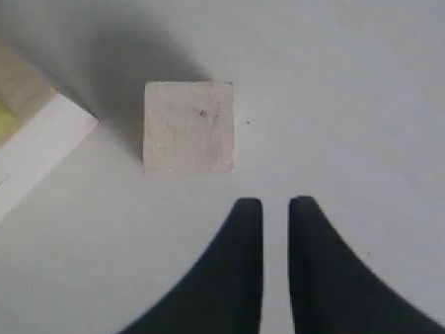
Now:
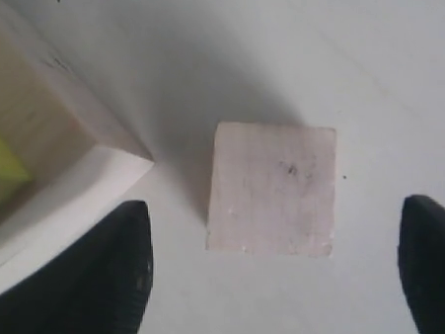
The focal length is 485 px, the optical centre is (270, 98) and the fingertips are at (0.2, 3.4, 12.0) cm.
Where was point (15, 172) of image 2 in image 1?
[6, 114]
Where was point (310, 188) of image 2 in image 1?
[216, 125]
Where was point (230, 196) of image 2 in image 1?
[158, 134]
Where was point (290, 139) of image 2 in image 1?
[200, 92]
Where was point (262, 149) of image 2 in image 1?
[180, 100]
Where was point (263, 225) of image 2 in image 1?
[183, 153]
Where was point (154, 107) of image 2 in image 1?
[94, 77]
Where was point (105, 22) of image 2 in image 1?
[48, 12]
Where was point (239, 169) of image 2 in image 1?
[163, 115]
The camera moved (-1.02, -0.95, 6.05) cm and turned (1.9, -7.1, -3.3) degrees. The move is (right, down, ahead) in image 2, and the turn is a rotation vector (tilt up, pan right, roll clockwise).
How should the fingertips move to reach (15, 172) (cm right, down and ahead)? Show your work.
Same point in image 1: (6, 114)
Lens distortion: small
With the camera's turn undone = (6, 114) rotated by (-1.9, 7.1, 3.3) degrees = (78, 116)
Parallax in x = 78 - 15 = 63 px
Pixels from centre = 78 - 270 = -192 px
Depth = (focal length * move right - pixels from centre * move ahead) / parallax = (485 * (-1.02) - (-192) * 6.05) / 63 = (-494.7 - (-1161.6)) / 63 = 666.9 / 63 = 10.6 cm
Right of the camera = (x - centre x) * depth / focal length = (15 - 270) * 10.6 / 485 = -5.6 cm
Down from the camera = (y - centre y) * depth / focal length = (172 - 98) * 10.6 / 485 = 1.6 cm
Offset = (right, down, depth) - fingertips = (-5.6, 1.6, 10.6) - (0.2, 3.4, 12.0) = (-5.8, -1.8, -1.4) cm
Between the fingers? no
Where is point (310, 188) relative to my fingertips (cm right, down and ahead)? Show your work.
Same point in image 1: (216, 125)
Lens distortion: small
With the camera's turn undone = (216, 125) rotated by (-1.9, 7.1, 3.3) degrees = (274, 140)
Parallax in y = 140 - 188 = -48 px
Pixels from centre = 140 - 98 = 42 px
Depth = (focal length * move down - pixels from centre * move ahead) / parallax = (485 * (-0.95) - 42 * 6.05) / (-48) = (-460.75 - 254.1) / (-48) = -714.85 / (-48) = 14.9 cm
Right of the camera = (x - centre x) * depth / focal length = (310 - 270) * 14.9 / 485 = 1.2 cm
Down from the camera = (y - centre y) * depth / focal length = (188 - 98) * 14.9 / 485 = 2.8 cm
Offset = (right, down, depth) - fingertips = (1.2, 2.8, 14.9) - (0.2, 3.4, 12.0) = (1.0, -0.6, 2.9) cm
Between the fingers? no
